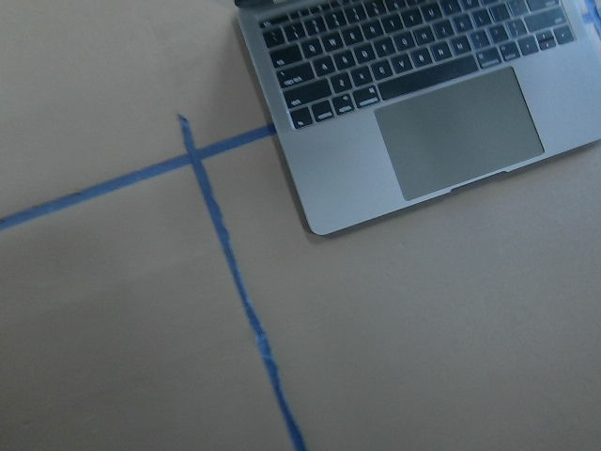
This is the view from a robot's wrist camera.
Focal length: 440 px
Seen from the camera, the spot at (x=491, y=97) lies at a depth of 395 millimetres.
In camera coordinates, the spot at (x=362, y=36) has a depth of 387 millimetres.
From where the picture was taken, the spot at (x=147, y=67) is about 379 millimetres away.
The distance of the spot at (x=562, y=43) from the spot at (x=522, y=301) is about 242 millimetres.
